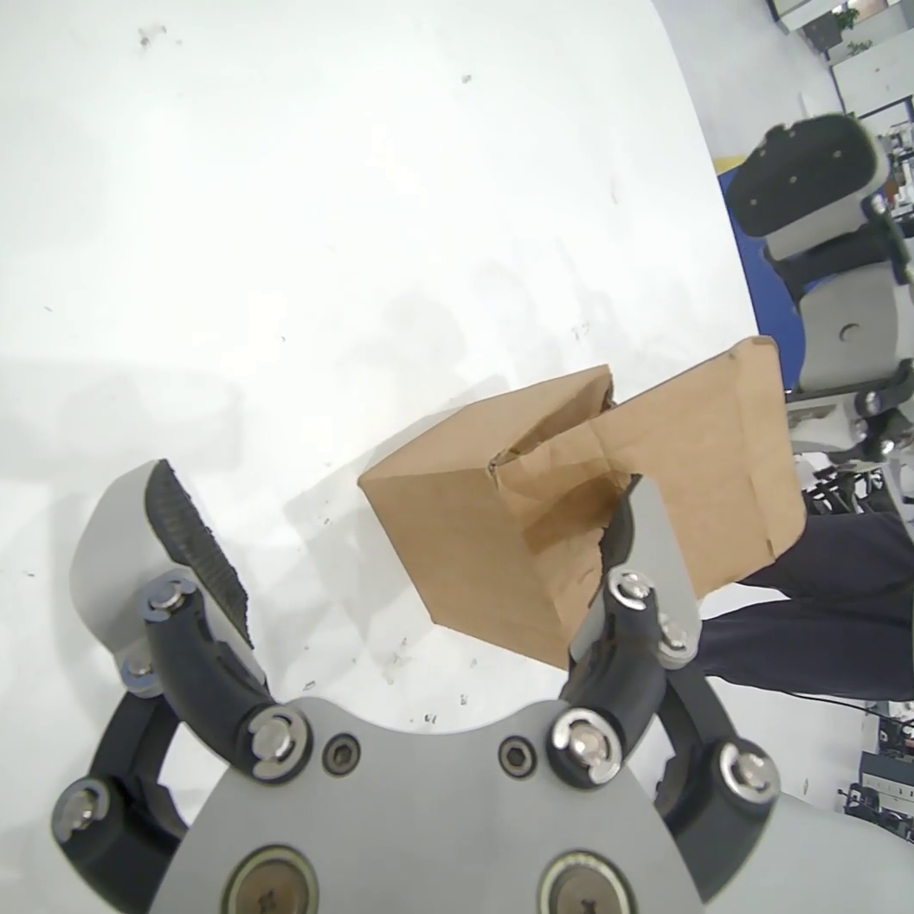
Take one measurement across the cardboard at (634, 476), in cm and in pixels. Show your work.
Physical size ≈ 15.0 cm
Opposite edges: (416, 586), (784, 402)
Size in pixels = √((784 - 416)² + (586 - 402)²) = 411 px
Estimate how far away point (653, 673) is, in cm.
7.2
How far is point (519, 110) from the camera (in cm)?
26.5
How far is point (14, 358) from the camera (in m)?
0.113
